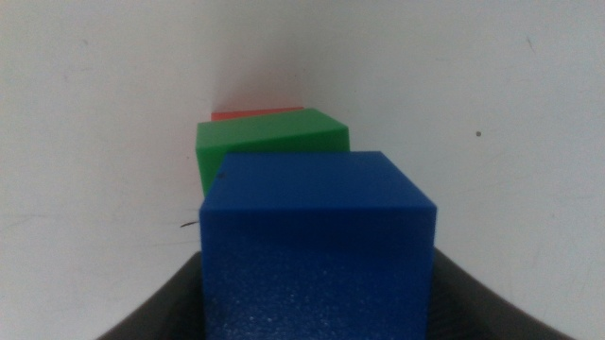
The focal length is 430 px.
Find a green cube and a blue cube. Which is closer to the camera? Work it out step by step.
Green cube: pixel (268, 147), depth ≈ 14.0 cm
Blue cube: pixel (317, 245), depth ≈ 9.3 cm
Comparison: 9.3 < 14.0
Answer: blue cube
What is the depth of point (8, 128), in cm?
20.4
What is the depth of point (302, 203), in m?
0.10
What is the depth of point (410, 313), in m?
0.10
